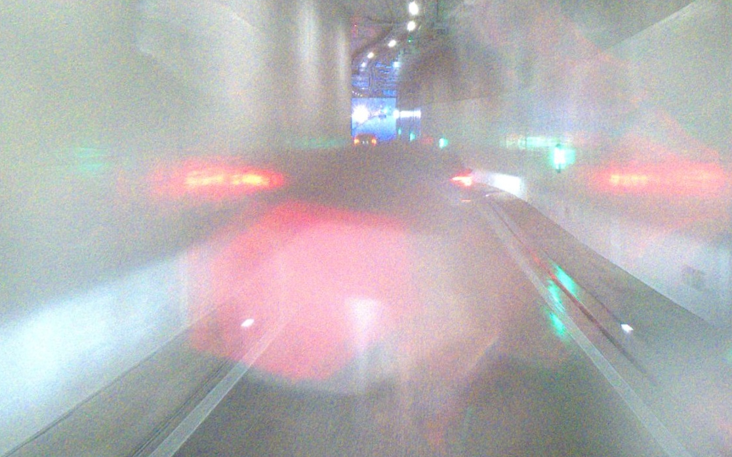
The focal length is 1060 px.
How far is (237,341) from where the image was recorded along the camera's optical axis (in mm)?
9286

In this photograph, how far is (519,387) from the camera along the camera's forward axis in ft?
24.5

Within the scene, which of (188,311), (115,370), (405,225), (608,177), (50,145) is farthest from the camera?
(405,225)

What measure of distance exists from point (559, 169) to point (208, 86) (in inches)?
487

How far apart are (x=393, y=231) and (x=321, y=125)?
8.00 ft

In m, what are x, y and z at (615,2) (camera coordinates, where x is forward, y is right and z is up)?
(14.95, 3.60, 3.11)

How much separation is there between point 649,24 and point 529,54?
16.1m

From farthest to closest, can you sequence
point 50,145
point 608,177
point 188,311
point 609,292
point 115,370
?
point 608,177 > point 609,292 > point 188,311 > point 115,370 > point 50,145

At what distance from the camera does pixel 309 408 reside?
6818mm

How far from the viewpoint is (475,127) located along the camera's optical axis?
39988 mm

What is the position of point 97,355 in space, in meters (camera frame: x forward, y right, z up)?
(6.98, -1.71, -0.77)

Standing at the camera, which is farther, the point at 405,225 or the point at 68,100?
the point at 405,225

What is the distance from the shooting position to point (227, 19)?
37.2 ft

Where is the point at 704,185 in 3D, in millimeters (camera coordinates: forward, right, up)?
(10180, 3319, 394)

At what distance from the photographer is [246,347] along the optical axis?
9111 mm

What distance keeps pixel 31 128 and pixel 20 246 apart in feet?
2.07

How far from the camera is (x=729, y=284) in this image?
9.46 m

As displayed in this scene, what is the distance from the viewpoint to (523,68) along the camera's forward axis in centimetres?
3003

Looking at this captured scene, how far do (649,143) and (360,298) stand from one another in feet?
13.4

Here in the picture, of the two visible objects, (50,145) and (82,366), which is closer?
(50,145)

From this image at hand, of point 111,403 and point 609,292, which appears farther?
point 609,292

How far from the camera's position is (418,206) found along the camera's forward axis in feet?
75.5

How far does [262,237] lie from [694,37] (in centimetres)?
581
